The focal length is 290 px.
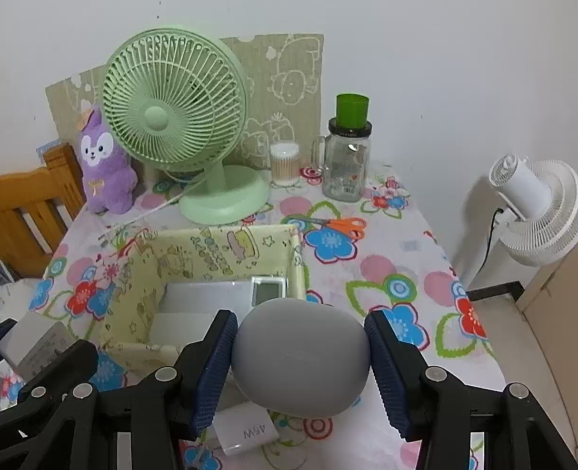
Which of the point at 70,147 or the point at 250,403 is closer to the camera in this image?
the point at 250,403

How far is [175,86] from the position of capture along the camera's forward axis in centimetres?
28.7

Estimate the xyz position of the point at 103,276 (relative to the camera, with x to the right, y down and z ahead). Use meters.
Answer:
(-0.303, 0.065, 0.404)

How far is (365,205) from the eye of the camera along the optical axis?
1.675 ft

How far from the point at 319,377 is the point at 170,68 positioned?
1.083 ft

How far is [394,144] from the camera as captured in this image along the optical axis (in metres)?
0.60

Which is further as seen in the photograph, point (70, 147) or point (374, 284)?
point (70, 147)

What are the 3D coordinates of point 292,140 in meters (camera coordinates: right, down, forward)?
(0.005, -0.194, 0.584)

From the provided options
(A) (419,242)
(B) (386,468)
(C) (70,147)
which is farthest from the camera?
(C) (70,147)

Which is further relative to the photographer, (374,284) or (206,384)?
(374,284)

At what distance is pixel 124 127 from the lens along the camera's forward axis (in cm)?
33.1

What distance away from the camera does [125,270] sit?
285mm

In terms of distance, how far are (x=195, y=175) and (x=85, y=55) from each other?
1.206ft

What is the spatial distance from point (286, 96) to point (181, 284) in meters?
0.39

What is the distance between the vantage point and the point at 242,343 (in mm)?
104

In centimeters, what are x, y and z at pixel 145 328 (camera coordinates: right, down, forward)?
(-16.6, 10.6, 29.8)

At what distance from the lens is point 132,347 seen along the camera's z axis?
215 mm

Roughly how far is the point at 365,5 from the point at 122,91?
43.1 cm

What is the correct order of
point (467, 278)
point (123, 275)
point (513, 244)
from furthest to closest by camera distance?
1. point (467, 278)
2. point (513, 244)
3. point (123, 275)

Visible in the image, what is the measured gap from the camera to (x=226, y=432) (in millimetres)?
225

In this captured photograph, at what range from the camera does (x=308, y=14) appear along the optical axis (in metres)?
0.41

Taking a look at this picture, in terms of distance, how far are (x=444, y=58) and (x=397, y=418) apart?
2.124ft

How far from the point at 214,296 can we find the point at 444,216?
68.5 centimetres
